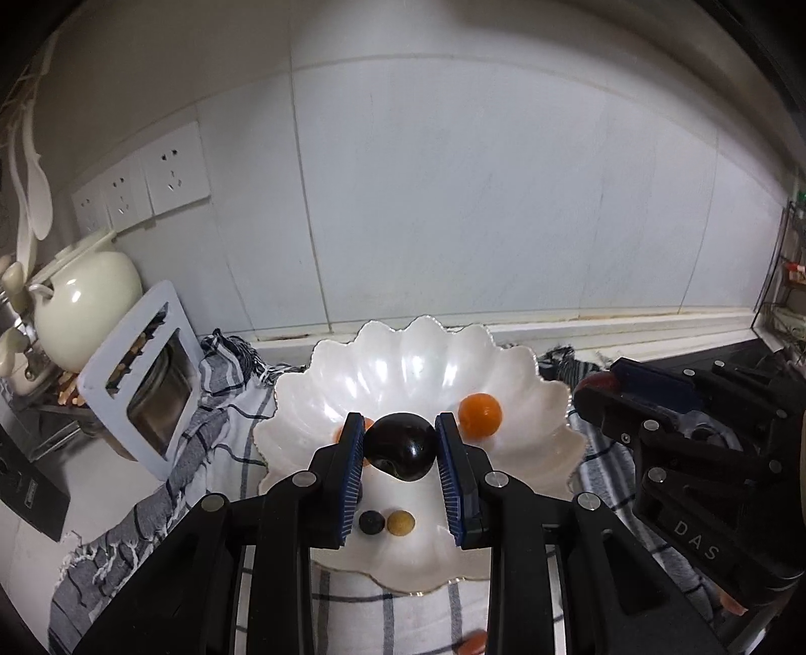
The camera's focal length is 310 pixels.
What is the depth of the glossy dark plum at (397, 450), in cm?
11.9
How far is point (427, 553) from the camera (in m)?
0.20
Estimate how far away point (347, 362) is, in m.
0.33
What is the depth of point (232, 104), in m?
0.20
